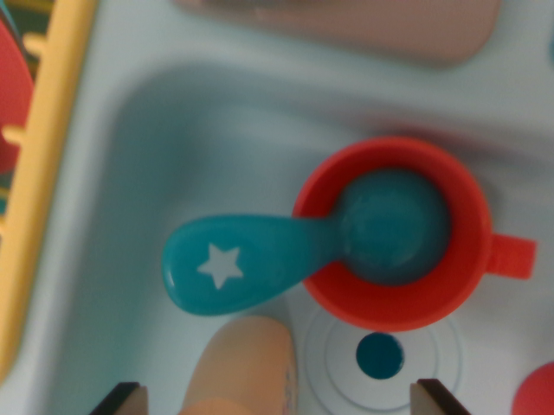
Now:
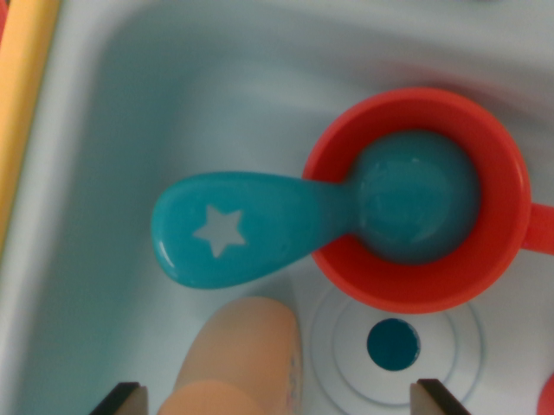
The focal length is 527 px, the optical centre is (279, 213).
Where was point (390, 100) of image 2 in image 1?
[367, 146]
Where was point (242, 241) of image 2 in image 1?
[240, 274]
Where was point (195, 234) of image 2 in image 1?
[199, 269]
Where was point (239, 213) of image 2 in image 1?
[237, 250]
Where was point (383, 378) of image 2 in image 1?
[371, 386]
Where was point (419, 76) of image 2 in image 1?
[393, 123]
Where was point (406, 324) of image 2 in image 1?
[391, 337]
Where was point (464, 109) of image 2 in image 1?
[431, 153]
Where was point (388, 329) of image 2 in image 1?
[375, 342]
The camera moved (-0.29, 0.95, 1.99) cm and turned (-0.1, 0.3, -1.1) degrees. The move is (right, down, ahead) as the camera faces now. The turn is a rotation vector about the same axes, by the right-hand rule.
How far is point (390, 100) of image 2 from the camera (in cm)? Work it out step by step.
In image 1: (367, 146)
Lens distortion: small
With the camera's turn undone = (367, 146) rotated by (0.1, -0.3, 1.1) degrees = (365, 147)
Shift in y = 147 - 100 = 47 px
Pixels from centre = 147 - 213 = -66 px
Depth = (focal length · move down - pixels from centre · move ahead) / shift = (527 · 0.95 - (-66) · 1.99) / 47 = (500.65 - (-131.34)) / 47 = 631.99 / 47 = 13.4 cm
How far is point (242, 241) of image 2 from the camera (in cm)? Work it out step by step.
In image 1: (240, 274)
Lens distortion: small
With the camera's turn undone = (240, 274) rotated by (0.1, -0.3, 1.1) degrees = (236, 272)
Shift in y = 272 - 241 = 31 px
Pixels from centre = 272 - 213 = 59 px
Depth = (focal length · move down - pixels from centre · move ahead) / shift = (527 · 0.95 - 59 · 1.99) / 31 = (500.65 - 117.41) / 31 = 383.24 / 31 = 12.4 cm
